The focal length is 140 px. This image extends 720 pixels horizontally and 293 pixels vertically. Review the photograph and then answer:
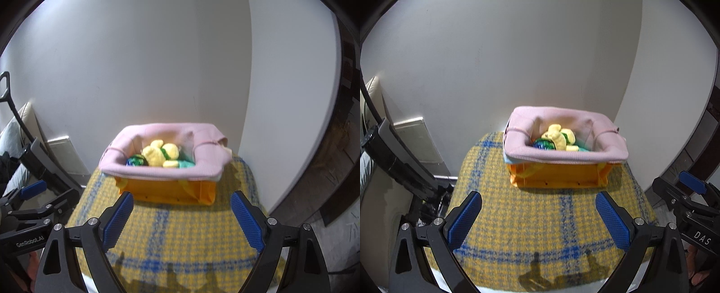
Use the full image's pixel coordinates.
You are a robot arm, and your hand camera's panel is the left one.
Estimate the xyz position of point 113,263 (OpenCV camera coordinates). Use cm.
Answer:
(-16.8, 27.6, 23.5)

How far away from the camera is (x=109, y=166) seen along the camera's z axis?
0.987 ft

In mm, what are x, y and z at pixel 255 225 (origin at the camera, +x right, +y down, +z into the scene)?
(46, 43, 67)

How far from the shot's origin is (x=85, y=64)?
323 millimetres

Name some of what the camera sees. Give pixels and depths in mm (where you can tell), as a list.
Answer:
- teal toy (185, 165)
- yellow plush (160, 154): 376 mm
- green-and-blue ball (135, 161): 342 mm

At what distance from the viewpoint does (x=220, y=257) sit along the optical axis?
0.25 meters

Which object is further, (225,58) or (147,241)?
(225,58)

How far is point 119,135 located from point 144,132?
0.08 metres

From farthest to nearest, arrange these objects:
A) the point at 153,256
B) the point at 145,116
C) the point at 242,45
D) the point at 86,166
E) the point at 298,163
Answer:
the point at 86,166
the point at 145,116
the point at 242,45
the point at 153,256
the point at 298,163

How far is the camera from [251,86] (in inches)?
16.07

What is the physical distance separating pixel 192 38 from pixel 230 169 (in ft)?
1.53

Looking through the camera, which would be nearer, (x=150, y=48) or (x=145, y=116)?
(x=150, y=48)

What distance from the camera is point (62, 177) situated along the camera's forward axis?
55.2 centimetres

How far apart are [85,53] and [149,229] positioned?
1.976 feet

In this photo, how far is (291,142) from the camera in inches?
9.46

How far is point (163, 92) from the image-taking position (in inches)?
18.37

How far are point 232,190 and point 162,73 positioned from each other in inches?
17.58

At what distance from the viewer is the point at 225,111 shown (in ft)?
1.66
